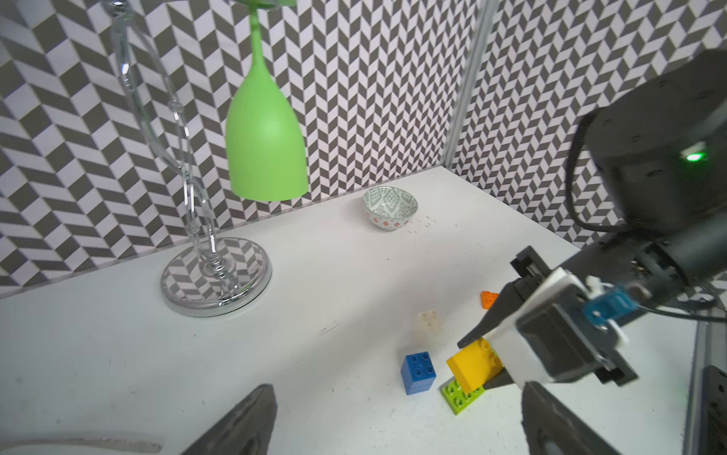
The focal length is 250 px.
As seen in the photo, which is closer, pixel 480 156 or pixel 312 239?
pixel 312 239

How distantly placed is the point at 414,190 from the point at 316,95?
32.5 centimetres

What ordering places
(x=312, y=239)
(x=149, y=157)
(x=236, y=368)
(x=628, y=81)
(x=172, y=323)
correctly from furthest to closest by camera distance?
(x=628, y=81) → (x=312, y=239) → (x=149, y=157) → (x=172, y=323) → (x=236, y=368)

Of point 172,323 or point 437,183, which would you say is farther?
point 437,183

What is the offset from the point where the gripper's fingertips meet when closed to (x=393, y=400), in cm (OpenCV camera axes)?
(1.3, 13.2, 21.8)

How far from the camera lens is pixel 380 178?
2.303 feet

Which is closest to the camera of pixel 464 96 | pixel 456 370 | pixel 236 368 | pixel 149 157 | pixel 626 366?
pixel 626 366

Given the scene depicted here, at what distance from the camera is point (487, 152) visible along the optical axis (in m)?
0.798

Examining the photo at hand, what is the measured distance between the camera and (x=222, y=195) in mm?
452

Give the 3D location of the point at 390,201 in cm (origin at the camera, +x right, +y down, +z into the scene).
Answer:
(1.8, -8.5, 57.0)

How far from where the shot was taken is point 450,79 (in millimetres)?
710

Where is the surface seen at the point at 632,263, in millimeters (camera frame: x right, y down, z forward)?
(171, 13, 175)

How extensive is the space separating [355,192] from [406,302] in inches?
12.12

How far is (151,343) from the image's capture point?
31.7 centimetres

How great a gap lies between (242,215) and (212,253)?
13.9 cm

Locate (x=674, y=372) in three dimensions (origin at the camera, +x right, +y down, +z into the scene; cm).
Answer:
(46.6, 19.3, 40.4)

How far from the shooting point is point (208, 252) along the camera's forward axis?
37.3cm

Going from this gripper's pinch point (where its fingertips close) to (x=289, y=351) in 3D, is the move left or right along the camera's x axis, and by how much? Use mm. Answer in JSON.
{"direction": "left", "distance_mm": 123}

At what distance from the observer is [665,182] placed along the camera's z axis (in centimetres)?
14.2

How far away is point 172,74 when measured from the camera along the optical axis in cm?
34.0

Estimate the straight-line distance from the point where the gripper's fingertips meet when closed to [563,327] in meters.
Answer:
0.087

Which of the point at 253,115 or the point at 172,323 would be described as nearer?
the point at 253,115

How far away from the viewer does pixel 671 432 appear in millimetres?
337

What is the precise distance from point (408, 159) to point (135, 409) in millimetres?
708

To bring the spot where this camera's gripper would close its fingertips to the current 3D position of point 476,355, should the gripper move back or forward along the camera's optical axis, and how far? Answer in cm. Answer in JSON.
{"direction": "forward", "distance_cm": 13.7}

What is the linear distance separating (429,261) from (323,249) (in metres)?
0.205

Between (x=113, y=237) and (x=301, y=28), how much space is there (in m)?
0.420
